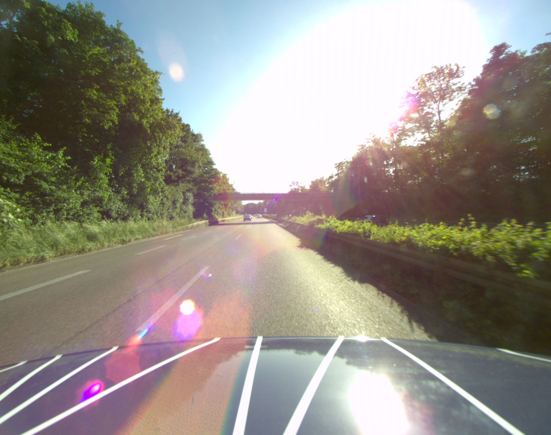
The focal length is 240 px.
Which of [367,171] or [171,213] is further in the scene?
[367,171]

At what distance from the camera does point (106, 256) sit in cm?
1031

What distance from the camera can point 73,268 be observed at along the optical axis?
793 cm

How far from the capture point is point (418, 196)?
34.9m

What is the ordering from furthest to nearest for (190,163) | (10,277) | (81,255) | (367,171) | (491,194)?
(367,171)
(190,163)
(491,194)
(81,255)
(10,277)

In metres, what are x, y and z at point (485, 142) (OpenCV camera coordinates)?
(19.04, -6.86, 23.25)

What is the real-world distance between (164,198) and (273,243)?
20.2 metres

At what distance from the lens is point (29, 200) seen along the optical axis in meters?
11.2

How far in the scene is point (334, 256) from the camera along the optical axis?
893cm

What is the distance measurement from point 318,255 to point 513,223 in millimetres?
19921

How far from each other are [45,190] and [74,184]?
2689 mm

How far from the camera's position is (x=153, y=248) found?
1260cm

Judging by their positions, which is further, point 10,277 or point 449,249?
point 10,277

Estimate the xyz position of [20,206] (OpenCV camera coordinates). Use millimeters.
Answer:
(-12184, -546, 10700)

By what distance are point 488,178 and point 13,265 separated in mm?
32339

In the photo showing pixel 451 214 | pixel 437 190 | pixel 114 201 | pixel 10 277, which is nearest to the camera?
pixel 10 277

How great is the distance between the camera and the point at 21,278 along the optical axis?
21.7 feet

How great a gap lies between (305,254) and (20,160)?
15113 mm

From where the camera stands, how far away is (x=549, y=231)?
15.2 meters

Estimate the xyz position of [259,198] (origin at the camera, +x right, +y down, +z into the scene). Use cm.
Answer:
(-380, -436, 5419)

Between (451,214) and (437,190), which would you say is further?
(437,190)

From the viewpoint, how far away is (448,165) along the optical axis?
85.6 feet

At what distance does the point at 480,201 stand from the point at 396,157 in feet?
70.9
